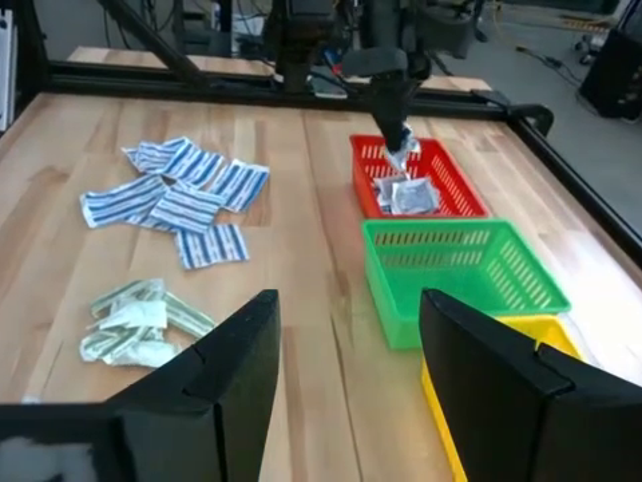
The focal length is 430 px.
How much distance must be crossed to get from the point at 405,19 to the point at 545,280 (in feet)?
0.885

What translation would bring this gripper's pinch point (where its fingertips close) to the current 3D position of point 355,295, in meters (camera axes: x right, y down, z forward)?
(0.021, 0.032, 0.291)

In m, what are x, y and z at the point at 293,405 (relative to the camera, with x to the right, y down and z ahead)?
(-0.020, 0.118, 0.313)

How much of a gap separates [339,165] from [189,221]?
21.7cm

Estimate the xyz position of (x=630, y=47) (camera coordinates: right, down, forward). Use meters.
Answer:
(2.089, -1.303, 2.896)

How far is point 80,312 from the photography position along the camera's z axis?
0.346 m

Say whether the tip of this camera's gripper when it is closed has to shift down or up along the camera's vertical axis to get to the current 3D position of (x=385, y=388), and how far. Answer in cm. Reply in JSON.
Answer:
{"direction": "down", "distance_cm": 9.5}

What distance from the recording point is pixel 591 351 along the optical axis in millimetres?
386

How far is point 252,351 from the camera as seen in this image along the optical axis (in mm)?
75

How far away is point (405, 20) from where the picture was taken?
0.409 metres

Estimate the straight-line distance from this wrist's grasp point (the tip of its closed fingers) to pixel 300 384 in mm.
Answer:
236

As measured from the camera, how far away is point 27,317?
0.336 m

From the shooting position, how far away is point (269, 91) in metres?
0.662

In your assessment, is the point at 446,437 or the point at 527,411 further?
the point at 446,437

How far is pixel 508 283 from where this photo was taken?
0.407 m

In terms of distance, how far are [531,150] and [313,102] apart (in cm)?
34.4

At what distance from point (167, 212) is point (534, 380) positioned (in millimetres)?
418

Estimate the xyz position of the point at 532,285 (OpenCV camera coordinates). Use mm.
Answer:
(185, 39, 380)

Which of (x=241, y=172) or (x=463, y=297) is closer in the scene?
(x=463, y=297)

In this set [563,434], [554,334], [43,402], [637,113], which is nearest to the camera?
[563,434]

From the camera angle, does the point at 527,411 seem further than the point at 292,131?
No

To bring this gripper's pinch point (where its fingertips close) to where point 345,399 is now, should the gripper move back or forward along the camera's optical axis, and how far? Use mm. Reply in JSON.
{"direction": "forward", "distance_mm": 212}

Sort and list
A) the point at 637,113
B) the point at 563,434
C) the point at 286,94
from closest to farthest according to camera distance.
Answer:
1. the point at 563,434
2. the point at 286,94
3. the point at 637,113

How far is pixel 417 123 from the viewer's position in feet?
2.243

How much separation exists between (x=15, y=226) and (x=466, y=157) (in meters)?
0.553

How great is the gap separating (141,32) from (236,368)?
2.102 feet

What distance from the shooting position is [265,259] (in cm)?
41.9
